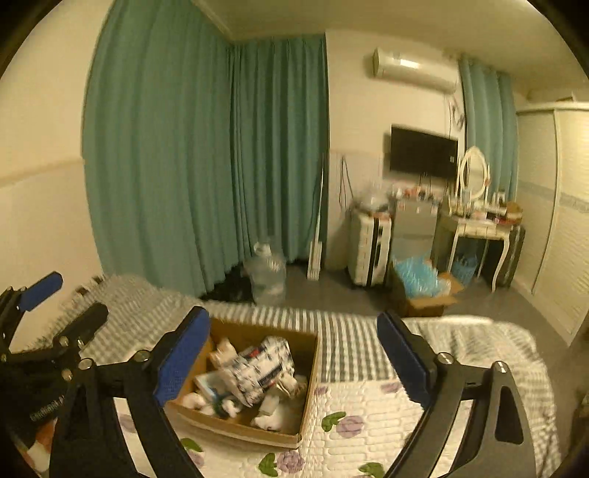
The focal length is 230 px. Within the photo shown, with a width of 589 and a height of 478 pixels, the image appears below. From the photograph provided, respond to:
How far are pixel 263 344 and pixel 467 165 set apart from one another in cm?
233.3

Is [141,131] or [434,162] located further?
[434,162]

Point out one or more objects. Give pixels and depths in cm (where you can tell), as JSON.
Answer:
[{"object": "water jug", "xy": [268, 272]}, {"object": "striped grey blanket", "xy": [346, 331], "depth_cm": 47.7}, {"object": "floral quilt", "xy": [368, 412], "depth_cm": 29.3}, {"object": "dressing table", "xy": [478, 228], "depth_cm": 147.1}, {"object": "suitcase", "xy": [368, 250], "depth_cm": 169.3}, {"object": "patterned pack", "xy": [263, 368], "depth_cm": 30.9}]

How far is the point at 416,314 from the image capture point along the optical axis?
1307 millimetres

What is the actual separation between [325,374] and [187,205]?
4.358ft

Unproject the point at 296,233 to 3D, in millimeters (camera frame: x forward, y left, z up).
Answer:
(2206, -32, 130)

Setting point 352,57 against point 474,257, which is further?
point 474,257

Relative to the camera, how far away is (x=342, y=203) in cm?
200.5

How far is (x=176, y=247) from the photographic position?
1.272 m

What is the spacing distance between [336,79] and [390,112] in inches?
22.46

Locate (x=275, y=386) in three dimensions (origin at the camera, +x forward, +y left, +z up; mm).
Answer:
(299, 27, -213)

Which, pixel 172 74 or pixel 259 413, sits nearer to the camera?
pixel 259 413

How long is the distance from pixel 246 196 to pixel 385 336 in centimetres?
212.4

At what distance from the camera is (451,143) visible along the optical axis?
157.2cm

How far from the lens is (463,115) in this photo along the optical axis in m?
1.493

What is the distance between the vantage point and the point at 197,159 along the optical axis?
1.400m

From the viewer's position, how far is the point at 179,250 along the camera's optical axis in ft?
4.278

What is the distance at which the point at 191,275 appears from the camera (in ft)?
4.709
